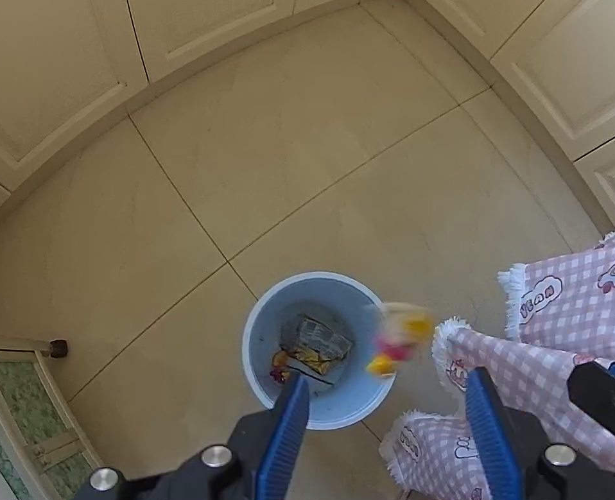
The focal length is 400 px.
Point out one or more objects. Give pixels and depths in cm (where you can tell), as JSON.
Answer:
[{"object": "pink band", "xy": [400, 341]}, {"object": "round blue bin", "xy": [317, 352], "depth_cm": 78.2}]

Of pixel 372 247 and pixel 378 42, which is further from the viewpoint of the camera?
pixel 378 42

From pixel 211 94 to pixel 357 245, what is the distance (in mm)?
547

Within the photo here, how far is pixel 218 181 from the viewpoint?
35.53 inches

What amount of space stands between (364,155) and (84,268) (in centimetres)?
73.0

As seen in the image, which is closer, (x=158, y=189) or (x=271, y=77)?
(x=158, y=189)

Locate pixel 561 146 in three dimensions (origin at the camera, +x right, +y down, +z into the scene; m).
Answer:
(0.734, -0.329, 0.968)

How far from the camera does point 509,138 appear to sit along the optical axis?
104.5 centimetres

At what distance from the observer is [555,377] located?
319 mm

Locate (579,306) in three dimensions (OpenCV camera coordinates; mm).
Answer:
(334, 67, 402)

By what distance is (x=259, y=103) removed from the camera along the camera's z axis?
3.165 ft

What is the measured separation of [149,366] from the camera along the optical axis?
78.4 centimetres

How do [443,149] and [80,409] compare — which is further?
[443,149]

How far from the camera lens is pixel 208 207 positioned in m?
0.885

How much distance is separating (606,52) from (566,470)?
103.9 cm

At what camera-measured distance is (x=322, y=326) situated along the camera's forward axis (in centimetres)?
78.8

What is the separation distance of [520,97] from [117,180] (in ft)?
3.706

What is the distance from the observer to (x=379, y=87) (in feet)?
3.365
